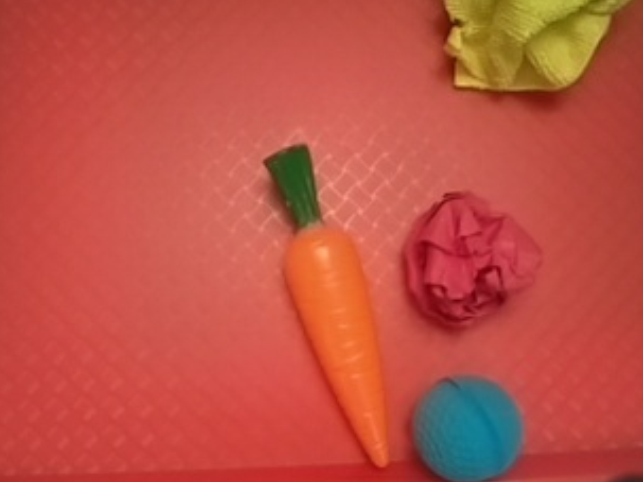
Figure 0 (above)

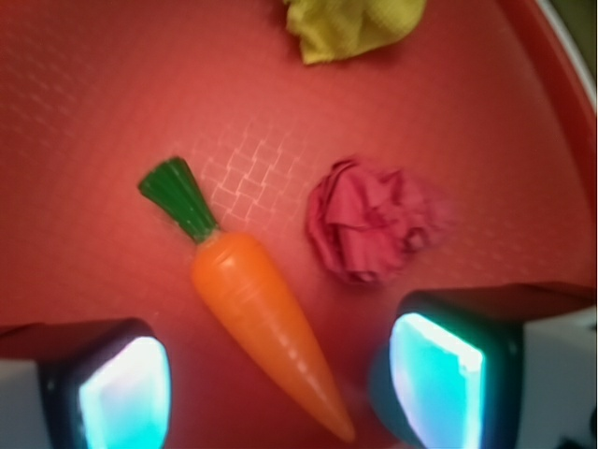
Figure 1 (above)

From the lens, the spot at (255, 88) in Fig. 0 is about thirty centimetres away.
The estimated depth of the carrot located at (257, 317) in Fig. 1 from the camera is eleven centimetres.
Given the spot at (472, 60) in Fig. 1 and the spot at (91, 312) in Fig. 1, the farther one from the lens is the spot at (472, 60) in Fig. 1.
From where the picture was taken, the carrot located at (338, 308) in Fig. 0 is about twenty-six centimetres away.
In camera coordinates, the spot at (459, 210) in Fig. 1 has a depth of fourteen centimetres.
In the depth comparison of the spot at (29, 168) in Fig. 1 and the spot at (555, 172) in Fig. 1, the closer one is the spot at (29, 168) in Fig. 1.
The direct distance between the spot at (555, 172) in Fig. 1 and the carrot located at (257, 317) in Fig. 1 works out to sixteen centimetres.
